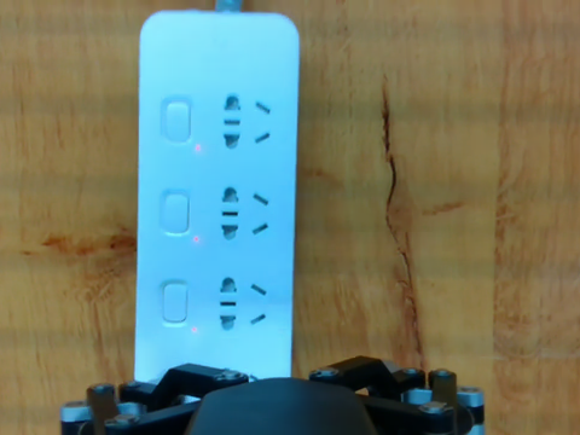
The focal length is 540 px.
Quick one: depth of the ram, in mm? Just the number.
Not in view

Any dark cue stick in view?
No

Tell me if pixel (67, 363) is beyond 200 millimetres from the camera.
Yes

What's the distance to the white power strip from the camera position, in mm? Just the number.
253

